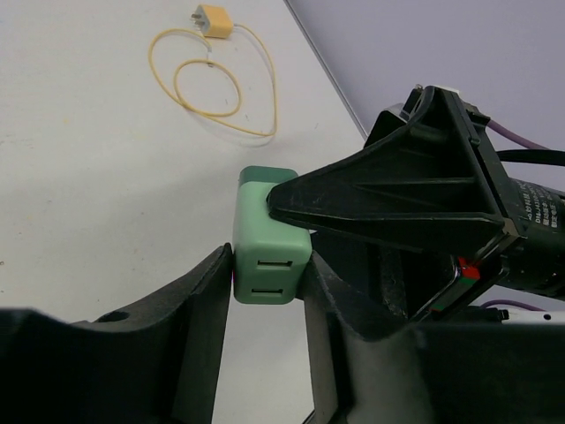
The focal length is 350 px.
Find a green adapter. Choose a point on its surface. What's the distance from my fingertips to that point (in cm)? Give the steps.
Where the fingertips would meet: at (267, 255), depth ≈ 14.9 cm
Green adapter: at (271, 249), depth ≈ 12.3 cm
Ahead = object depth - fingertip depth = 12.3 - 14.9 = -2.6 cm
Right of the fingertips ≈ 0.2 cm
Down from the fingertips ≈ -0.5 cm
Straight-line distance = sqrt(ahead^2 + right^2 + down^2) = sqrt((-2.6)^2 + 0.2^2 + (-0.5)^2) = 2.7 cm
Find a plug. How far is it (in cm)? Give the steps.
Position in the image: (213, 19)
Edge pixels: (193, 19), (232, 24)
Size in pixels = sqrt((232 - 193)^2 + (24 - 19)^2) = 39 px
Real size ≈ 5.9 cm
Depth = focal length * real size / size in pixels = 350 * 5.9 / 39 = 52.9 cm
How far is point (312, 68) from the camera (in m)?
0.68
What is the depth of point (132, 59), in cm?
42.7
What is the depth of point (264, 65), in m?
0.59
